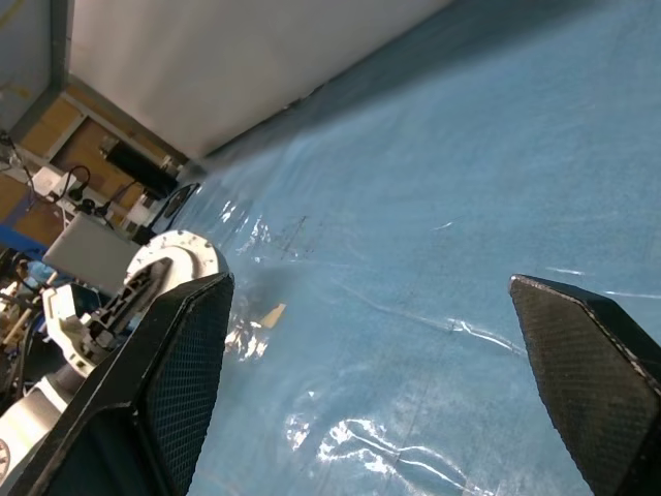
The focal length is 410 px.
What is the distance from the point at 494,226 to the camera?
0.244 meters

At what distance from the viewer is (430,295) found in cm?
25.0

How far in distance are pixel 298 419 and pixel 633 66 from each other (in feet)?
0.974

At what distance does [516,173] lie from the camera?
0.255 meters

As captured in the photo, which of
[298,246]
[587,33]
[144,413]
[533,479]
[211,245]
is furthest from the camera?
[298,246]

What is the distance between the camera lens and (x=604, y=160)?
215mm

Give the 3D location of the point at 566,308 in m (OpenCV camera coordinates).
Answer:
(0.048, 0.011, 0.080)

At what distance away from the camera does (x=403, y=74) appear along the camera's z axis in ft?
1.584

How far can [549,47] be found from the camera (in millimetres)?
303

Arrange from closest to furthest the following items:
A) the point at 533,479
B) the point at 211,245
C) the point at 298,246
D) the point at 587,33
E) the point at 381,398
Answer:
1. the point at 533,479
2. the point at 381,398
3. the point at 587,33
4. the point at 211,245
5. the point at 298,246

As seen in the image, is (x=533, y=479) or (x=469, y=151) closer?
(x=533, y=479)

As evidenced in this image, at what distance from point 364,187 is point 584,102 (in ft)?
0.625

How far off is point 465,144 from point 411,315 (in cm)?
14.7

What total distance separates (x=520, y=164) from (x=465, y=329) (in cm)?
11.5

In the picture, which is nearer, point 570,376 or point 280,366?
point 570,376

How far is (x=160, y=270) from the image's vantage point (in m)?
0.347

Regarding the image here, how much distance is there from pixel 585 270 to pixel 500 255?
0.046 meters

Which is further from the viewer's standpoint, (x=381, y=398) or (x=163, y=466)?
(x=381, y=398)

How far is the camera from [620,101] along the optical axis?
229mm

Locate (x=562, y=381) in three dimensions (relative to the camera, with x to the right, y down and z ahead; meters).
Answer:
(0.048, 0.026, 0.082)

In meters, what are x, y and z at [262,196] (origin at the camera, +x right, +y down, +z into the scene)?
(-0.091, -0.080, 0.601)

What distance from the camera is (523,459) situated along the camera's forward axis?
6.40 inches

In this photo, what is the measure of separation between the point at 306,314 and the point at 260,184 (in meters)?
0.351
